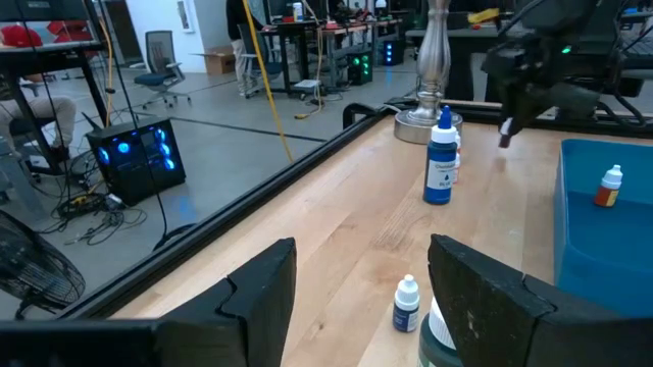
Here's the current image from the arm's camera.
Prompt: If the small bottle @ (610, 182) stays put and the blue-labelled bottle @ (441, 157) is nudged so they separate, which way is the blue-labelled bottle @ (441, 157) nudged, left or right, as the camera sees it?
A. right
B. left
Response: B.

Prompt: Suppose the robot picks up the small bottle @ (610, 182), then the blue-labelled bottle @ (441, 157). Which way does its hand move between the picks, left or right?
A. right
B. left
Response: B.

